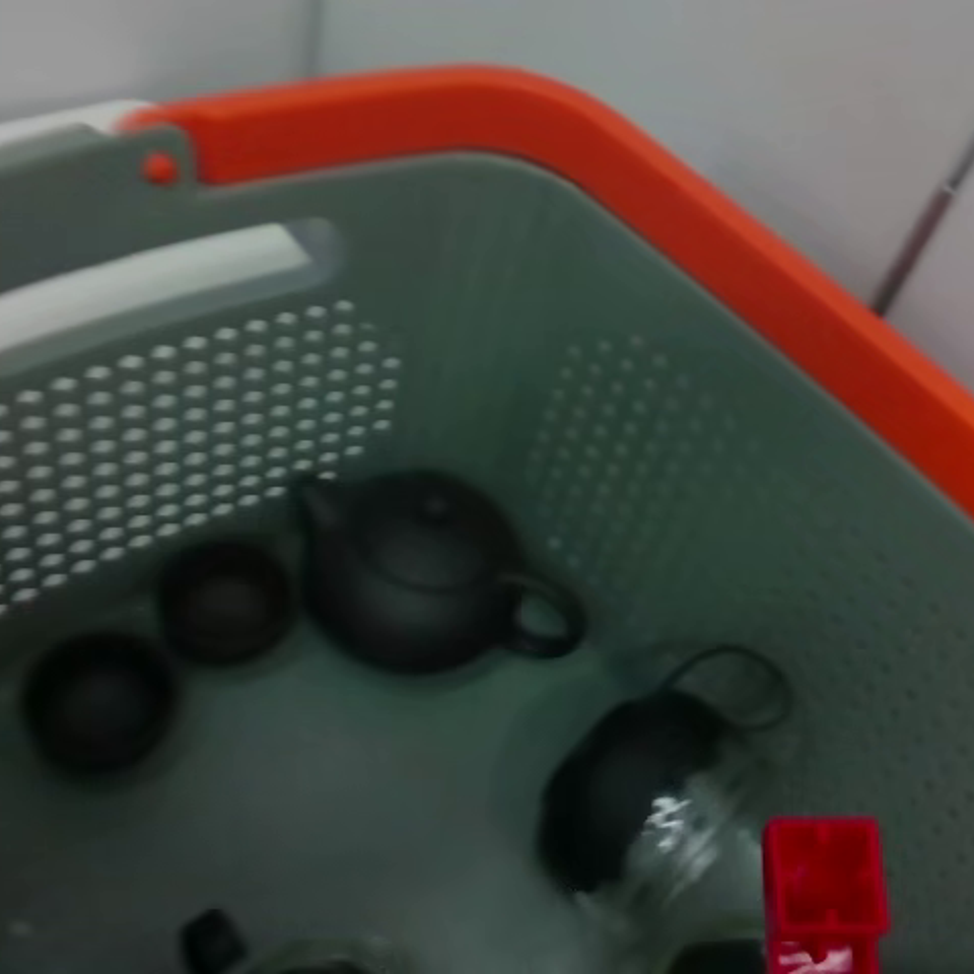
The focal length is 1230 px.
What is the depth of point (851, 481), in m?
0.364
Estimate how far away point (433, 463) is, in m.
0.497
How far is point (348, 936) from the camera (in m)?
0.399
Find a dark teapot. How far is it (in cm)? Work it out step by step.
Location: (421, 583)
Opposite edges: (433, 471), (449, 668)
Size in pixels = sqrt((449 - 433)**2 + (668 - 471)**2) = 198 px
True size ~ 7.5 cm
Distance = focal length * true size / size in pixels = 1230 * 7.5 / 198 = 46.6 cm
